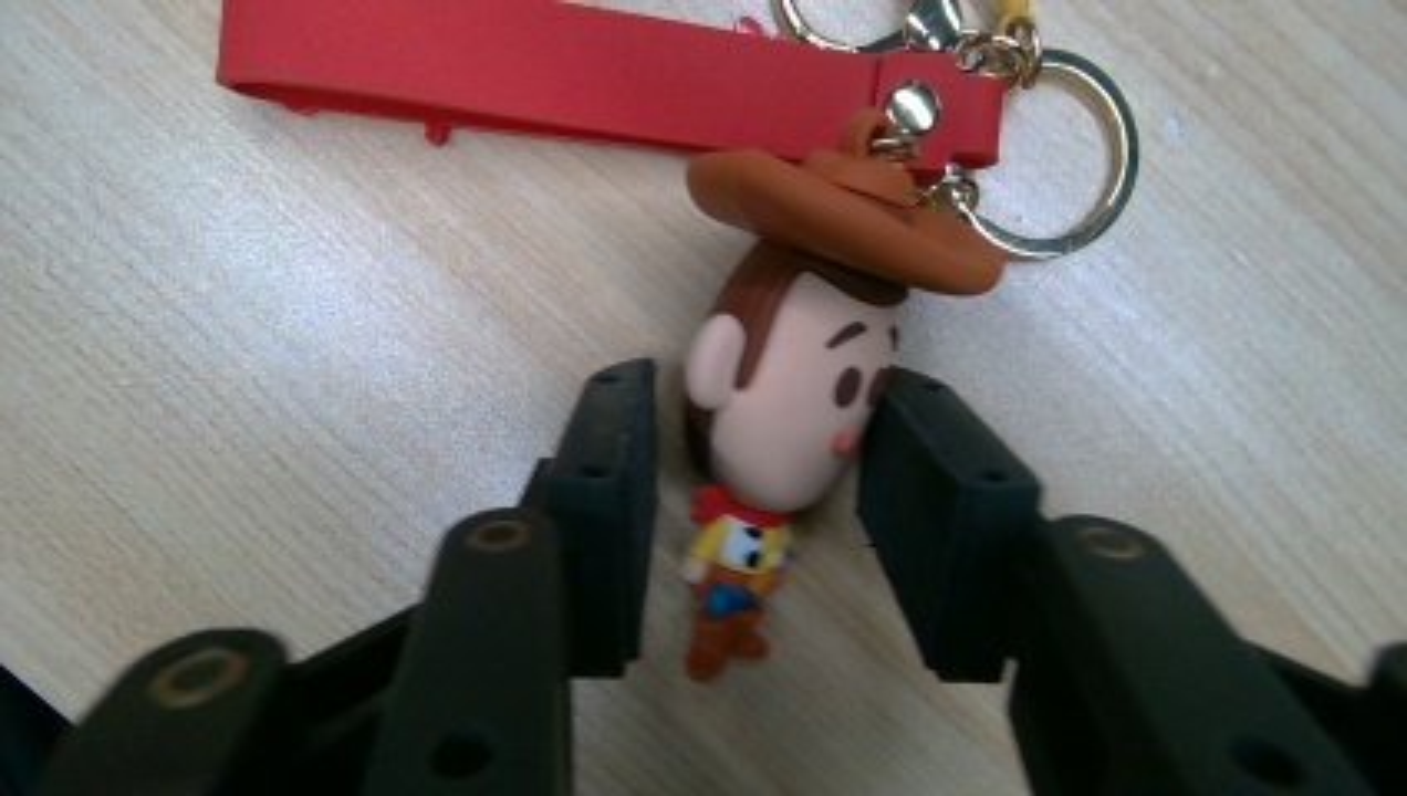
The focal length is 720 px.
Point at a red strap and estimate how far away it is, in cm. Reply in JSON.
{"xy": [509, 64], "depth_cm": 9.8}
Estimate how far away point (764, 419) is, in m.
0.080
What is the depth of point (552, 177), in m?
0.108
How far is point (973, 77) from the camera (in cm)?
10.2
